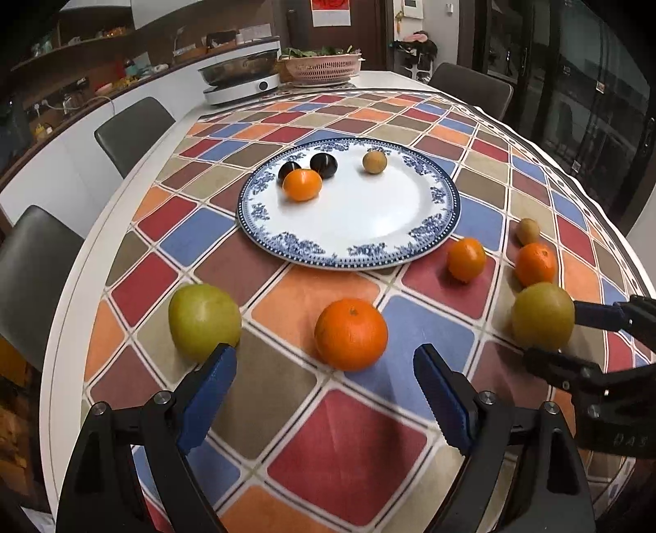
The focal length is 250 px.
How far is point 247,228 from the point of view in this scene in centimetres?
20.1

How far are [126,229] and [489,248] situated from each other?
1.352 feet

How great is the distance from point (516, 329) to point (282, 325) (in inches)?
6.13

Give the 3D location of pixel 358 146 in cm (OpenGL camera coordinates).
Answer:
(4.1, 16.6, -28.5)

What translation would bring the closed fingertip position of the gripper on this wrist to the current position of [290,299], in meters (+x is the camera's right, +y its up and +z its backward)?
(-0.024, 0.020, -0.043)

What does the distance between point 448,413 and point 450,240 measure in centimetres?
16.0

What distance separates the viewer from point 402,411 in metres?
0.12

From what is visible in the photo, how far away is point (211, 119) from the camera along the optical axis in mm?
495

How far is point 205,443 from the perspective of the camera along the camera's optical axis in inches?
4.58

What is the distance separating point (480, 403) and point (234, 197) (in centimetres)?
27.7

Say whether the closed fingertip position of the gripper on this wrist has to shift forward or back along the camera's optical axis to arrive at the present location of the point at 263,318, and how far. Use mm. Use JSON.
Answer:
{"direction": "forward", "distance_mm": 36}

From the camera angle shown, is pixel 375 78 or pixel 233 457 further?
pixel 375 78

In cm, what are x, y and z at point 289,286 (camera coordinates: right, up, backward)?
(-2.6, -0.5, -18.0)

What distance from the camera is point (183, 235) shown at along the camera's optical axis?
0.23 meters

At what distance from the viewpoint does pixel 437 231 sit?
18.5 centimetres

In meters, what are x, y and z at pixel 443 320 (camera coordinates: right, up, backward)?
(0.079, -0.028, -0.155)

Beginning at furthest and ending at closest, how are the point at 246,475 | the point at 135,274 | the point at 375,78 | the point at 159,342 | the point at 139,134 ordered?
the point at 375,78 → the point at 139,134 → the point at 135,274 → the point at 159,342 → the point at 246,475

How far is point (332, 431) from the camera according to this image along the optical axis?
121 millimetres

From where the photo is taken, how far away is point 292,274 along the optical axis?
0.19 m

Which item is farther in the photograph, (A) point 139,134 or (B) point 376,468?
(A) point 139,134

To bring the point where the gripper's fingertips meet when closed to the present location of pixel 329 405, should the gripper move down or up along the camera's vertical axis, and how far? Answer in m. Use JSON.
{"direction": "down", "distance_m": 0.037}

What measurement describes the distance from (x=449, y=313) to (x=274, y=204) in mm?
179

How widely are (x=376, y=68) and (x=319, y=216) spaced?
2385 millimetres

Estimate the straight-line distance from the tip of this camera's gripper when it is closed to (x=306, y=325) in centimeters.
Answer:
3.3

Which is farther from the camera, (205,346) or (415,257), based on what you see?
(415,257)

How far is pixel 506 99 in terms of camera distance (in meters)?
0.43

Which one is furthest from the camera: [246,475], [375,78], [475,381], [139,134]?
[375,78]
